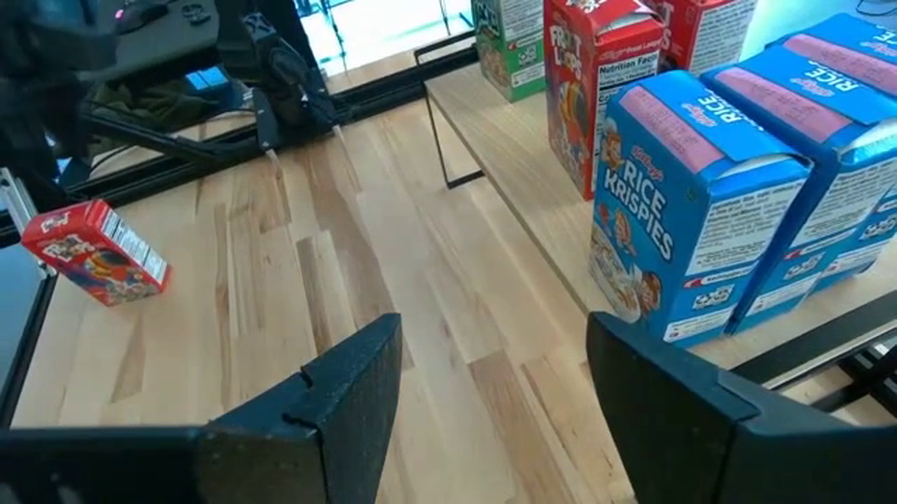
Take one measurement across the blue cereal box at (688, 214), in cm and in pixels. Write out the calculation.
Physical span ≈ 8.0 cm
Opposite edges: (598, 166), (761, 254)
Span in the image = √((761 - 598)² + (254 - 166)²) = 185 px
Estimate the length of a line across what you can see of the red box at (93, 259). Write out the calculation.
Physical span ≈ 9.0 cm
Opposite edges: (76, 283), (123, 219)
Span in the image = √((123 - 76)² + (283 - 219)²) = 79 px
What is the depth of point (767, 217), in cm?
16.6
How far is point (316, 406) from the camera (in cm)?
6.3
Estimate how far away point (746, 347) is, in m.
0.24
